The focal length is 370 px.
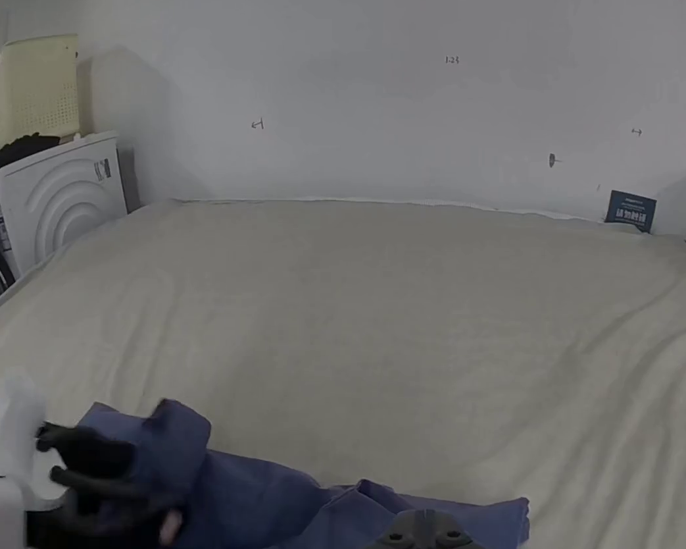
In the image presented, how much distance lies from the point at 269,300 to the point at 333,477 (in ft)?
1.082

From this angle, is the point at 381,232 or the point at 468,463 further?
the point at 381,232

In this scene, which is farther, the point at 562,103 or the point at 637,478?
the point at 562,103

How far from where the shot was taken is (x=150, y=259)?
0.794m

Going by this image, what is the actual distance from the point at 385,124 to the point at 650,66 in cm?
88.9

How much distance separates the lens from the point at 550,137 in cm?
102.0

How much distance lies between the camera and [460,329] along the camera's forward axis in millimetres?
468

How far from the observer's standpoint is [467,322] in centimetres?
48.0

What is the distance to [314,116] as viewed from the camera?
3.989 feet

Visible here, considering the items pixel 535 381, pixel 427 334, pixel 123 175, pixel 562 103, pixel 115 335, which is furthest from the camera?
pixel 123 175

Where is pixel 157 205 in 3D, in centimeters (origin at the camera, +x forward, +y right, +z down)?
(131.9, -69.9, -28.2)

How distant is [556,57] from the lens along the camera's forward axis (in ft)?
3.015

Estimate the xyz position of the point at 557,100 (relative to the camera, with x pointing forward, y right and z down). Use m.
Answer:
(0.969, 0.618, -0.580)

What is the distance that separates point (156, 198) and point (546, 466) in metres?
1.689

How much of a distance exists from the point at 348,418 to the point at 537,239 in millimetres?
661

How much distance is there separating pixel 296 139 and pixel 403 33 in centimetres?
49.0

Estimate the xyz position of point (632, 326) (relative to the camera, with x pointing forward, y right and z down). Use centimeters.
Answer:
(43.6, 42.5, 5.8)

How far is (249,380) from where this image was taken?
0.408 m

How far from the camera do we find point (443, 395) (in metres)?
0.362

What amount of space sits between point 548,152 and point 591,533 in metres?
1.130

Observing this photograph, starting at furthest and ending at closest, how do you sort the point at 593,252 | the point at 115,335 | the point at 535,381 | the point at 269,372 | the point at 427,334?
the point at 593,252, the point at 115,335, the point at 427,334, the point at 269,372, the point at 535,381

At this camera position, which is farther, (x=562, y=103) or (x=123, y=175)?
(x=123, y=175)

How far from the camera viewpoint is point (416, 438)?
31.5 centimetres
